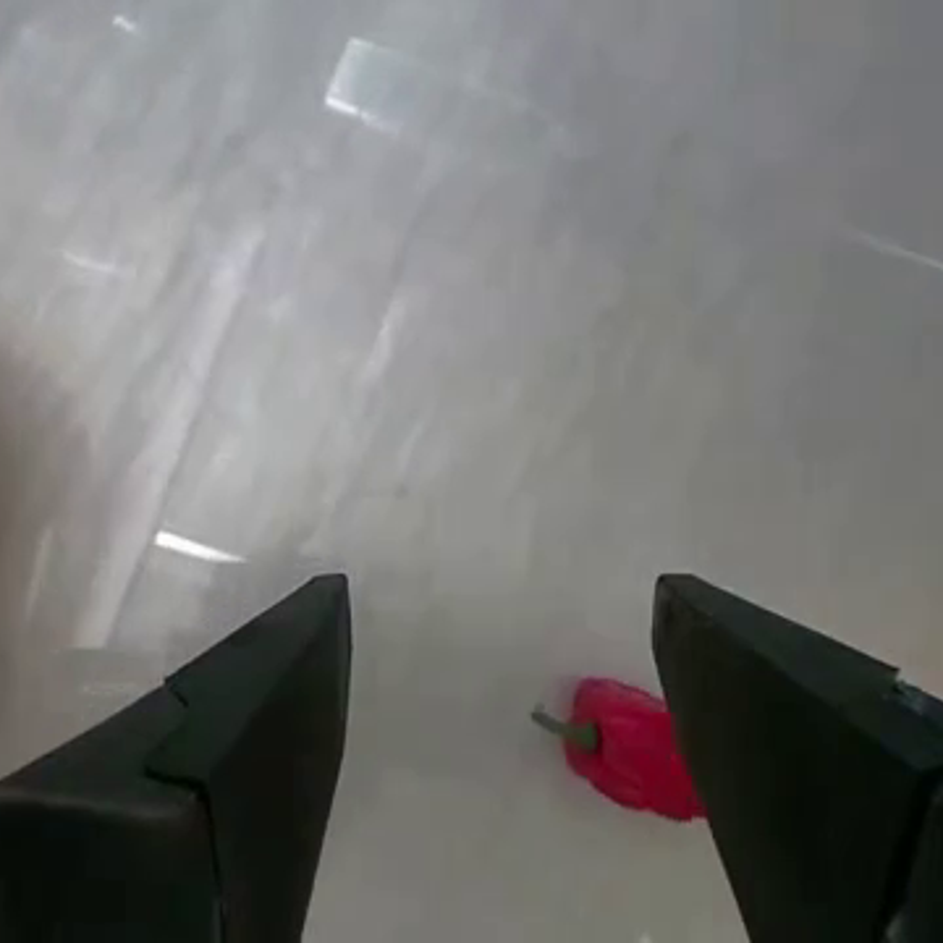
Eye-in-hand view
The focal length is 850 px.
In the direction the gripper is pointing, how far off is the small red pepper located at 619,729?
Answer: 0.044 m.
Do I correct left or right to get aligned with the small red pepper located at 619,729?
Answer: Right.
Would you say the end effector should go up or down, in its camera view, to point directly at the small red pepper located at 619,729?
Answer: Down.
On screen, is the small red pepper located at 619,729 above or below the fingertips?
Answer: Below.
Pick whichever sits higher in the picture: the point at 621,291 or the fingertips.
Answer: The point at 621,291.
